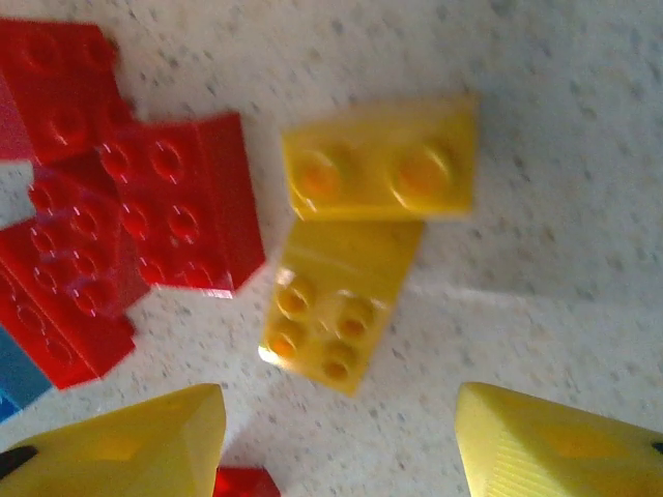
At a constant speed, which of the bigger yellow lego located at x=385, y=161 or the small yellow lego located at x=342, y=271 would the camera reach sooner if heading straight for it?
the bigger yellow lego
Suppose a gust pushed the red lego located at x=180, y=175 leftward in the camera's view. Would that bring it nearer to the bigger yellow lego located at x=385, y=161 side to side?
no
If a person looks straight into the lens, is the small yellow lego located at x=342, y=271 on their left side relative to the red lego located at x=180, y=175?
yes
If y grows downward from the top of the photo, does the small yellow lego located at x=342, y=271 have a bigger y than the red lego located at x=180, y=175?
yes
